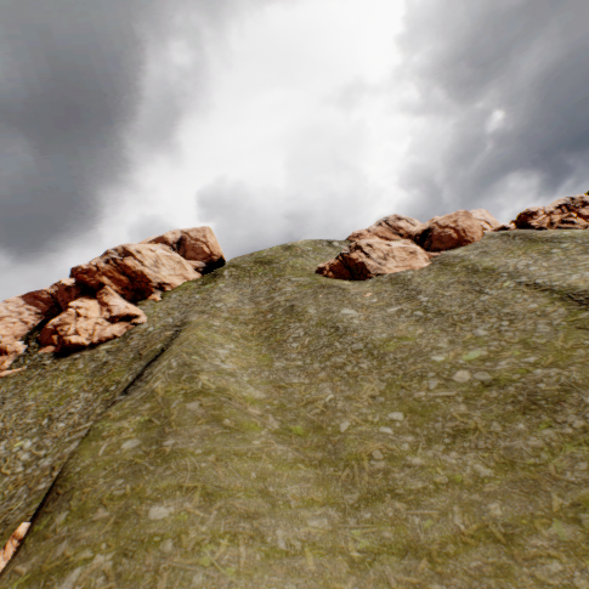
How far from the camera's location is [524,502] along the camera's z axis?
16183 millimetres

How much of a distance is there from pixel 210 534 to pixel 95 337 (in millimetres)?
48285

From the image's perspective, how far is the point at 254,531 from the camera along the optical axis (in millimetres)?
17239

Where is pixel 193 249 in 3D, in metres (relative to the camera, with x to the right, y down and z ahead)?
(-19.18, -8.59, 77.43)

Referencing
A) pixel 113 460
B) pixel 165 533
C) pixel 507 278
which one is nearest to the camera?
pixel 165 533

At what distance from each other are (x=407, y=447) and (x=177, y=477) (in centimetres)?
1283

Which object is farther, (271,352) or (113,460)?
(271,352)

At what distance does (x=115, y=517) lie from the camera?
63.1 ft

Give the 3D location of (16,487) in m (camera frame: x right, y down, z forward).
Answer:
(-22.86, 16.07, 34.12)

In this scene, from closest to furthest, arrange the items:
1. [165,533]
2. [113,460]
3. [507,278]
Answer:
1. [165,533]
2. [113,460]
3. [507,278]

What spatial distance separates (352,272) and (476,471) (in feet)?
132

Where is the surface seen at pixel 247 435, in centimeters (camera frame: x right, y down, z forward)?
(-295, 911, 2527)

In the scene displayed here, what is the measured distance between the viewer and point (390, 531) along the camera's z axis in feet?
55.3

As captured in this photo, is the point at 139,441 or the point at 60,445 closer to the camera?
the point at 139,441

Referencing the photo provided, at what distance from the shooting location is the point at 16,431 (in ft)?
140

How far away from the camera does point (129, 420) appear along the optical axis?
28.2 meters

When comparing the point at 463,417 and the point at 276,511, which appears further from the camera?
the point at 463,417

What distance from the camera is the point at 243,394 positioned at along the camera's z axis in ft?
98.8

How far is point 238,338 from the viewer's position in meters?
43.5

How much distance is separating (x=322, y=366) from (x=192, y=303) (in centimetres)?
3300

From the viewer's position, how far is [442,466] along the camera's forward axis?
1975cm

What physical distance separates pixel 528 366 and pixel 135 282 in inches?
2382

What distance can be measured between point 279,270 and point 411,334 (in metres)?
36.4
